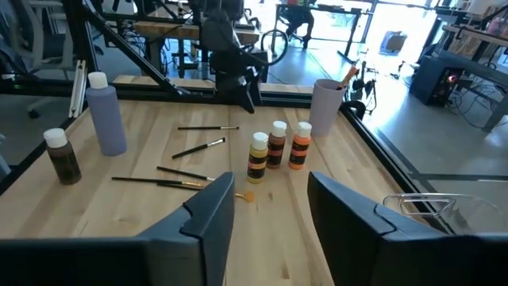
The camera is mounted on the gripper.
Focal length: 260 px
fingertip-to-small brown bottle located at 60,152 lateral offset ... Left 32.2 centimetres
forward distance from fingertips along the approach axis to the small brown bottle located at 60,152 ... 28.3 centimetres
